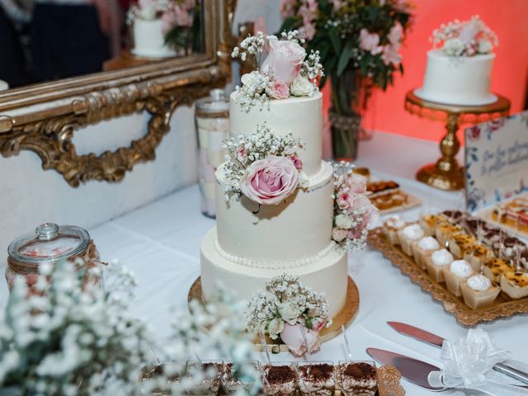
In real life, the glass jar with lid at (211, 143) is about 0.27 m long.
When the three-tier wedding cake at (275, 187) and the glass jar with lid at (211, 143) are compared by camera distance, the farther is the glass jar with lid.
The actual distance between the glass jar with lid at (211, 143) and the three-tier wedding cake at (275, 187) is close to 0.54 m.
